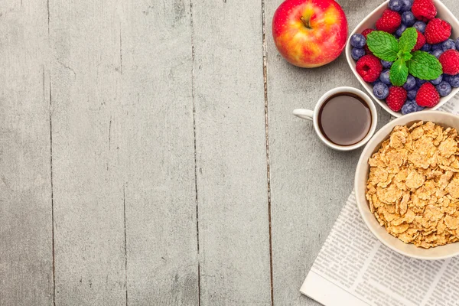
The width across the raspberry at [437, 31] works out to 0.023 m.
The width across the white coffee cup at [319, 105] works out to 0.062 m.
The width across the green mint leaf at [424, 66] works out to 0.025 m.
Going straight from the white coffee cup at [319, 105] to the green mint leaf at [424, 66] covers 0.109 m.
